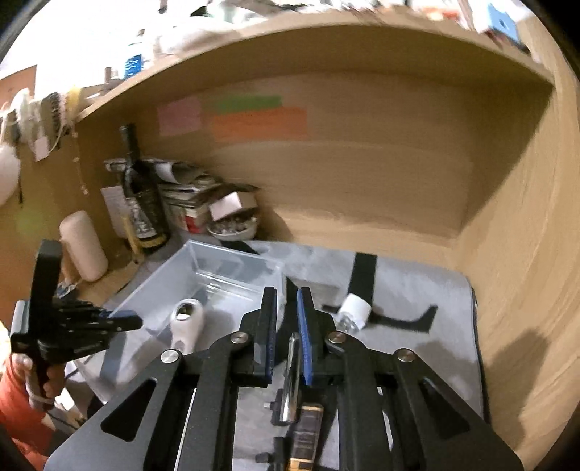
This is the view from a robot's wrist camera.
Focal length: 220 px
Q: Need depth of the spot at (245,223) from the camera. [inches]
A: Relative to the camera, the spot at (245,223) sits at a depth of 17.0 in.
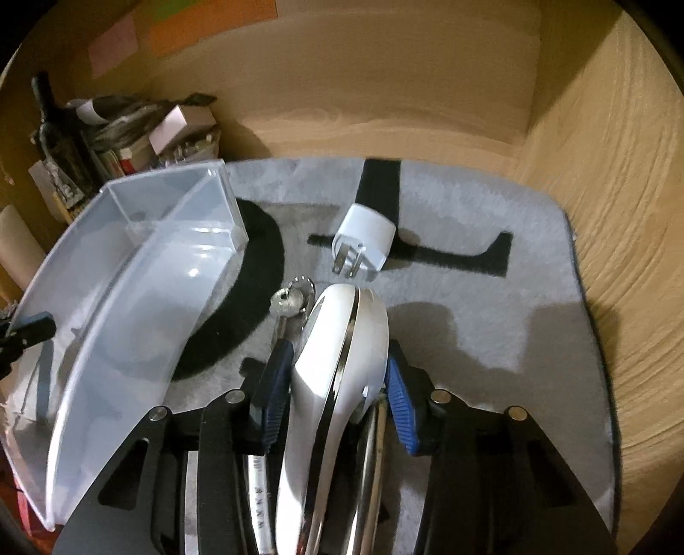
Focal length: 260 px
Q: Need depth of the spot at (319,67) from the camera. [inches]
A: Relative to the camera, the spot at (319,67) sits at a depth of 9.4 in.
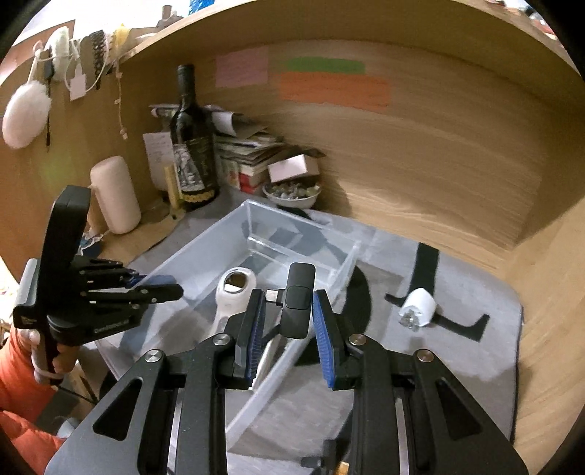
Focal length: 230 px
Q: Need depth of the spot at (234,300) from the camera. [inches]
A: Relative to the camera, the spot at (234,300) sits at a depth of 8.8 in.
